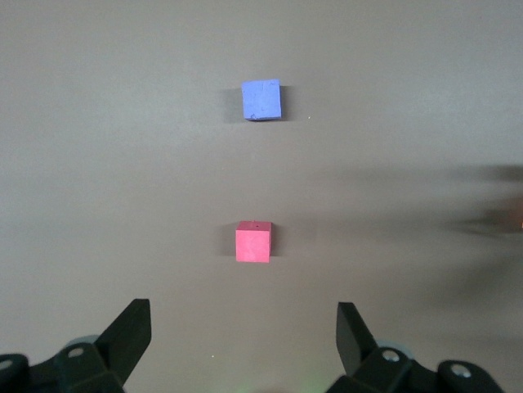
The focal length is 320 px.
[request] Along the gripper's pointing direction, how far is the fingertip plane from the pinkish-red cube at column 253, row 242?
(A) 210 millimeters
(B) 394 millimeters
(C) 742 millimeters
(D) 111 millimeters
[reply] B
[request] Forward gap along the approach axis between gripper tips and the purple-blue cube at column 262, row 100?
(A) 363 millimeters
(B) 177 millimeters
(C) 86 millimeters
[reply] A
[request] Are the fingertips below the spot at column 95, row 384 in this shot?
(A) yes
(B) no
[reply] B
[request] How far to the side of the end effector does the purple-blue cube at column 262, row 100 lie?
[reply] right 8 millimeters
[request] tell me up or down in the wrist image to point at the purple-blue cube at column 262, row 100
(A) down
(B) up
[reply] B
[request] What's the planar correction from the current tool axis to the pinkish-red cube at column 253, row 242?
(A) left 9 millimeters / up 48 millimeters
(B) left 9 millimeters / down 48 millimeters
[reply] B
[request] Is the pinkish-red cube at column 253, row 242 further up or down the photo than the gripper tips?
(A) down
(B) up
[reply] B
